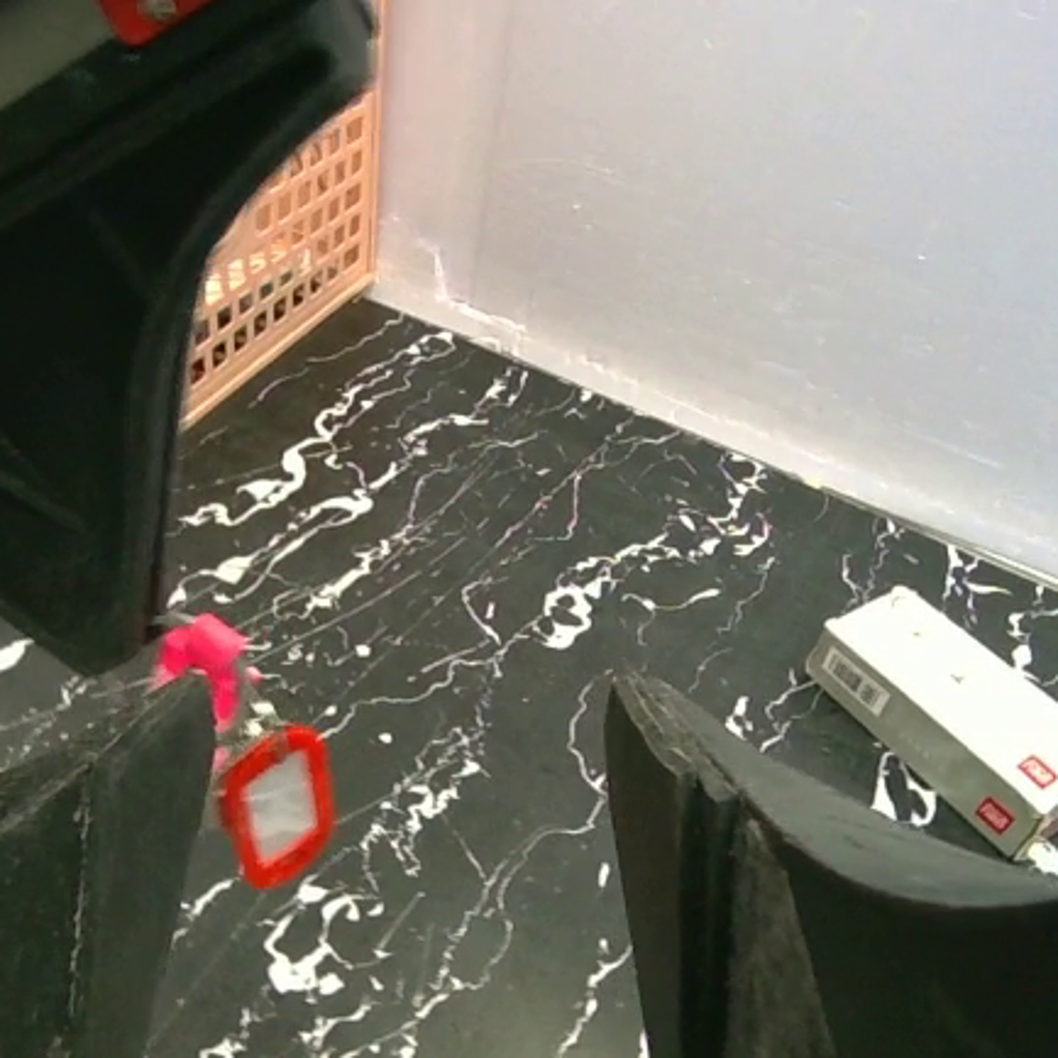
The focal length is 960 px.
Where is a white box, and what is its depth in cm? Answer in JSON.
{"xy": [959, 722], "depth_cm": 38.5}
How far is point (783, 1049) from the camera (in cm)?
7.6
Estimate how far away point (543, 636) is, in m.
0.45
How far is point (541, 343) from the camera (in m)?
0.63
